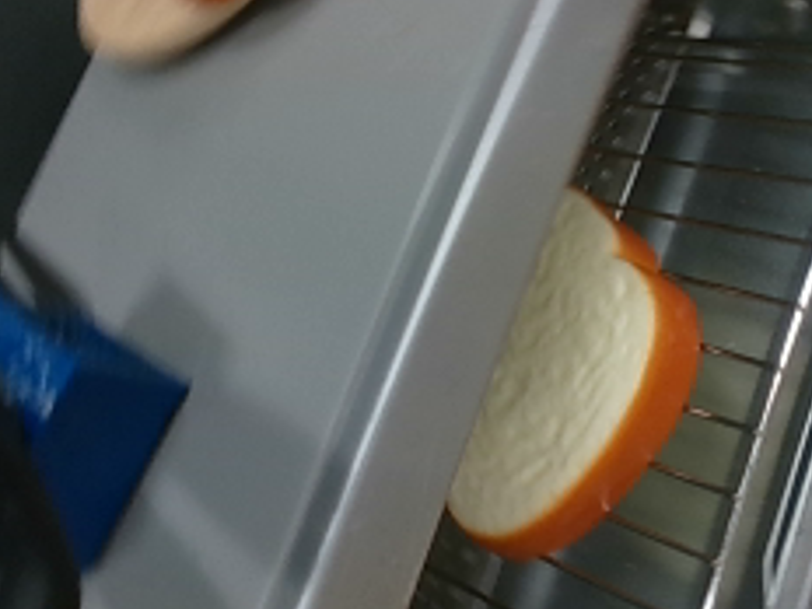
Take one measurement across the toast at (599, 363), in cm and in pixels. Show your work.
True span ≈ 9.8 cm
Edges: (521, 559), (647, 244)
Apparent span = √((647 − 521)² + (559 − 244)²) = 339 px
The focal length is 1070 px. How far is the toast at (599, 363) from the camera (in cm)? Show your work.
Depth = focal length × true span / apparent span = 1070 × 9.8 / 339 = 30.9 cm
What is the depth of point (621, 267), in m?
0.309
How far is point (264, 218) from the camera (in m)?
0.267
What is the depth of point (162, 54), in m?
0.310
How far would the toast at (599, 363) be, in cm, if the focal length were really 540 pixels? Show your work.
Depth = focal length × true span / apparent span = 540 × 9.8 / 339 = 15.6 cm
